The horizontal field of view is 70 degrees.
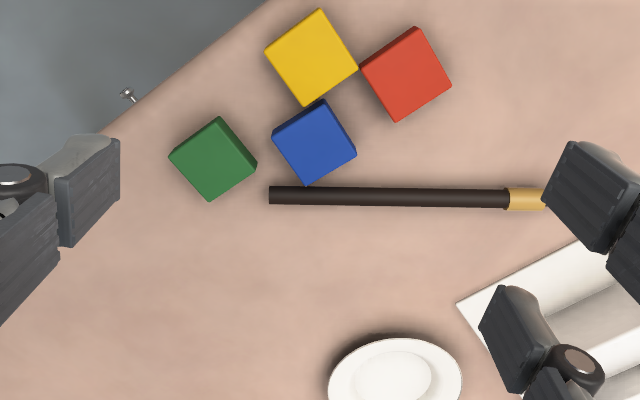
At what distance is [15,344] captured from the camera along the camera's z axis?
466 mm

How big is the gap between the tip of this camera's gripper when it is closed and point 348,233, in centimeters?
27.0

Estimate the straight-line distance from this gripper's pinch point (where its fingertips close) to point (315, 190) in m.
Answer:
0.235

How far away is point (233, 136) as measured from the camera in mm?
364

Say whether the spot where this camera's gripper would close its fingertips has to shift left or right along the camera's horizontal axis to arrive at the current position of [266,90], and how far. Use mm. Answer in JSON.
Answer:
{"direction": "left", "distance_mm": 44}

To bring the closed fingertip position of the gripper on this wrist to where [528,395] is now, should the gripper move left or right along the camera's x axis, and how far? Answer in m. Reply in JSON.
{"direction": "right", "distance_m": 0.058}

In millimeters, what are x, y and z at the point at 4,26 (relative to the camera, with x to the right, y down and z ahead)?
(-700, -385, 1023)

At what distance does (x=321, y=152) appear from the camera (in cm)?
35.9

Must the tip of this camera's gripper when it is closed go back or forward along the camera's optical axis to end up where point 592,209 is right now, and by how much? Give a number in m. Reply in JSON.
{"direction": "back", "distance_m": 0.027}

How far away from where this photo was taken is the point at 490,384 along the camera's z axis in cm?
50.2

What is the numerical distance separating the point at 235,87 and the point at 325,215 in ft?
0.435

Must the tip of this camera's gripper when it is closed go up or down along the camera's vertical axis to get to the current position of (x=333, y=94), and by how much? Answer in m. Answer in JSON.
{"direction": "up", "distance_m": 0.084}

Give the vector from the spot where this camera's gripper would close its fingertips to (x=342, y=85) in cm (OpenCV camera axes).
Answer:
(1.5, -9.1, 20.9)

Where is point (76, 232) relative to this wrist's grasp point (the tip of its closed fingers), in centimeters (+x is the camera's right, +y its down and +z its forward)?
(-6.5, 0.6, -2.8)

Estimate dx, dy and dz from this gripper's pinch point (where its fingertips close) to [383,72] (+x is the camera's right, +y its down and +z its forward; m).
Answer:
(0.044, -0.094, 0.186)

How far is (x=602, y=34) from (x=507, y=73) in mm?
72

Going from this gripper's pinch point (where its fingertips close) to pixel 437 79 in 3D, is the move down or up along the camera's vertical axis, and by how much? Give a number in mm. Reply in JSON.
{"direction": "up", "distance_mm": 90}

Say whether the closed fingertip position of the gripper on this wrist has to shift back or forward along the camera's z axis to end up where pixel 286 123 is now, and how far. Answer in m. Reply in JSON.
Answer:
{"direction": "forward", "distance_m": 0.212}

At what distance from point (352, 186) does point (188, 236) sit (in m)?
0.154

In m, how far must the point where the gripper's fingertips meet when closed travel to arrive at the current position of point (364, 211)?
0.261
